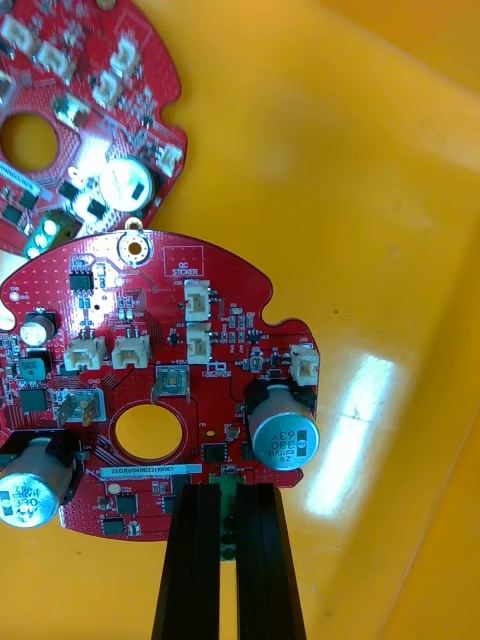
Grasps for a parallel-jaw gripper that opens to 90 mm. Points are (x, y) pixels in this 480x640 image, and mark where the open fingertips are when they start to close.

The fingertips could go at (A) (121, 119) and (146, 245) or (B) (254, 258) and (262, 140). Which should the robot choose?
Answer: A

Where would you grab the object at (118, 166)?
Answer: [[118, 125], [143, 241]]

